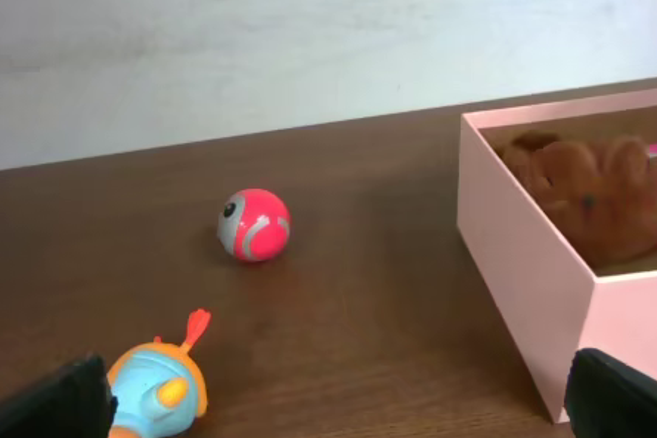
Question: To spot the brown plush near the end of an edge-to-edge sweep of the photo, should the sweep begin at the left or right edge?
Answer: Left

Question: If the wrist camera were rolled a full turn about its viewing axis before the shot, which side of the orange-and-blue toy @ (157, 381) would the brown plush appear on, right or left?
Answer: Right

